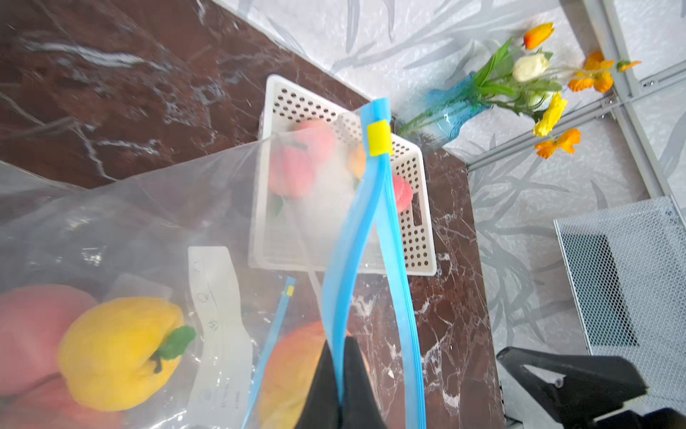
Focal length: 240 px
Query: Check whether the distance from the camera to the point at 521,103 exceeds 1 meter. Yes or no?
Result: No
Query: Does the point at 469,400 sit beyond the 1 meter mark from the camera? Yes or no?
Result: No
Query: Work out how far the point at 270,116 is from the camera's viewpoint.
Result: 0.324 meters
